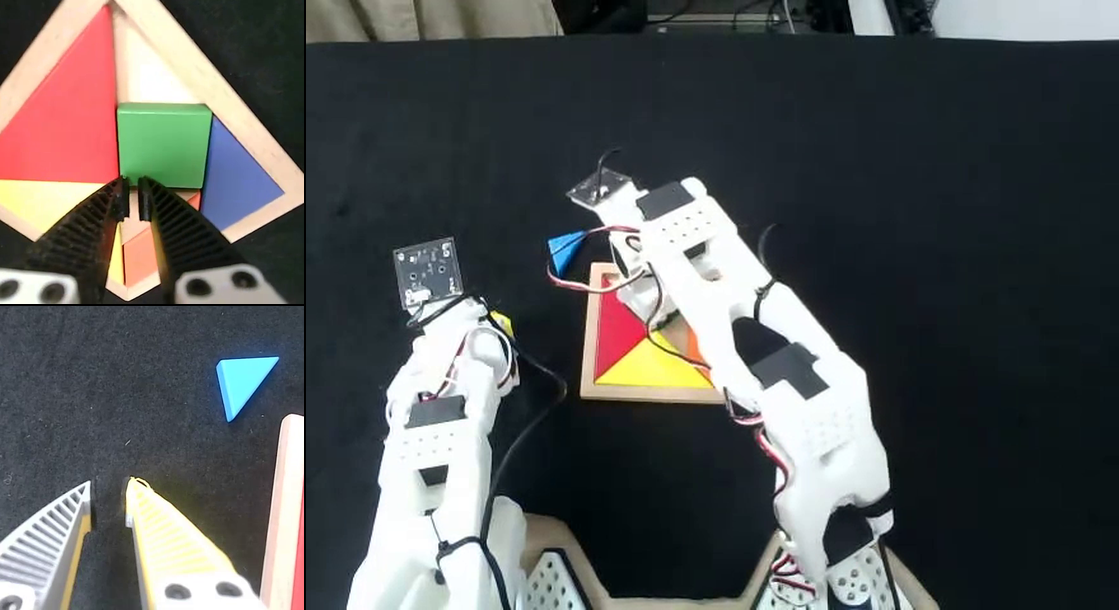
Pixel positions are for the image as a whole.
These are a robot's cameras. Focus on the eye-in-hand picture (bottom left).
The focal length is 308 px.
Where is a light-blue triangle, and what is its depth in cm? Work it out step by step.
Location: (243, 382)
Opposite edges: (217, 362), (255, 391)
Size in pixels = sqrt((255 - 217)^2 + (391 - 362)^2) = 48 px
Physical size ≈ 2.5 cm
Depth = focal length * physical size / size in pixels = 308 * 2.5 / 48 = 16.0 cm
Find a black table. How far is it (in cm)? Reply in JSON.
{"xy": [2, 386], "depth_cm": 16.9}
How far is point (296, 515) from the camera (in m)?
0.146
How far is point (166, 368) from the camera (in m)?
0.175
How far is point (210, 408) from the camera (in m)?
0.168
